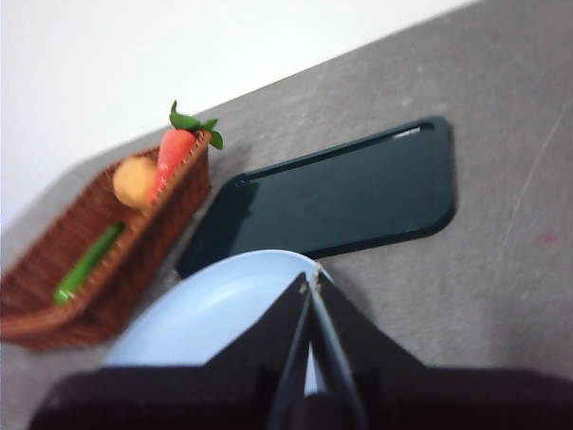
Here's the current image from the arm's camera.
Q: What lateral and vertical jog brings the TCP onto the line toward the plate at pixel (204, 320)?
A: 87 mm to the left and 144 mm down.
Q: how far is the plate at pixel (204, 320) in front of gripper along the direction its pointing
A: 186 mm.
